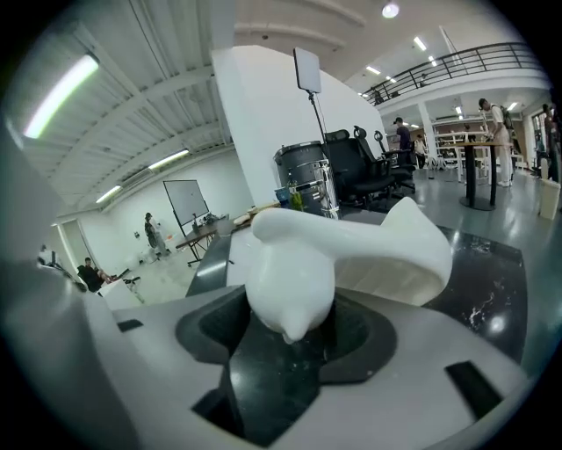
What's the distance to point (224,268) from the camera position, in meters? 0.300m.
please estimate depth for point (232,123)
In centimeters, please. Depth: 110.8cm.
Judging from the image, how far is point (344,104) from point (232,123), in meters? I'd say 2.517m.
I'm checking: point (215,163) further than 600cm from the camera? No
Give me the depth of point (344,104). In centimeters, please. Point (344,104) sits about 207.0cm away.
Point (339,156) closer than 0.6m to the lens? No
